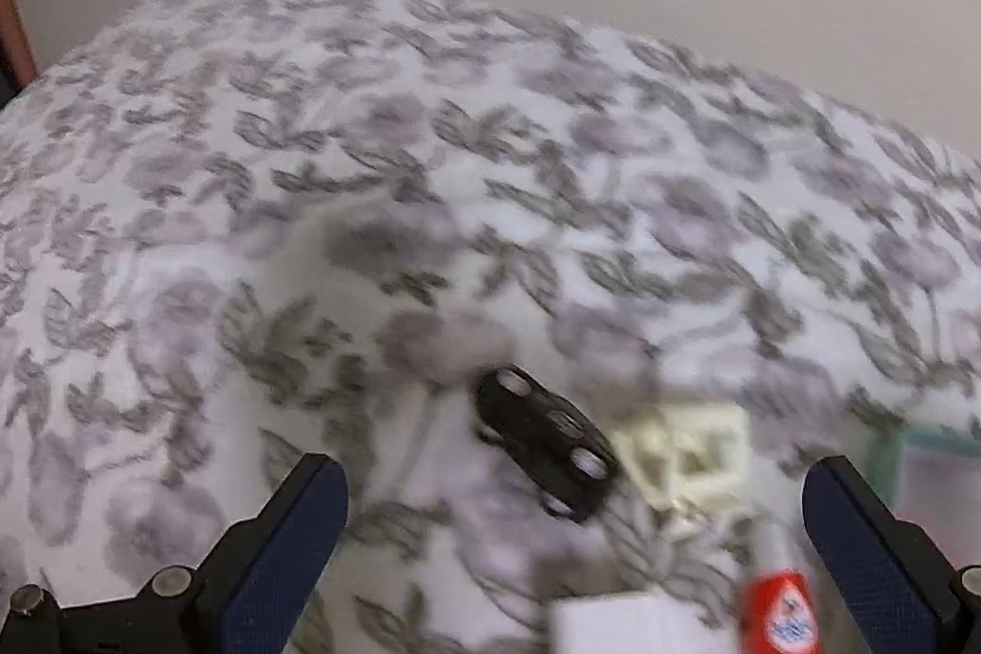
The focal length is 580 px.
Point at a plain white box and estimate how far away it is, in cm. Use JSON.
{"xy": [617, 652], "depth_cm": 16.9}
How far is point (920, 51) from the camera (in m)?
0.378
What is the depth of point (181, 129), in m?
0.354
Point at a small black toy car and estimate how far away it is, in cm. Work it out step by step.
Position in the image: (544, 442)
Edge pixels: (482, 372), (604, 504)
Span in pixels = √((604 − 482)² + (504 − 372)²) = 180 px
Physical span ≈ 7.0 cm
Distance = focal length × physical span / span in pixels = 580 × 7.0 / 180 = 22.6 cm
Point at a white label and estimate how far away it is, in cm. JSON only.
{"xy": [779, 638], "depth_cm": 17.9}
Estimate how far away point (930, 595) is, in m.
0.063
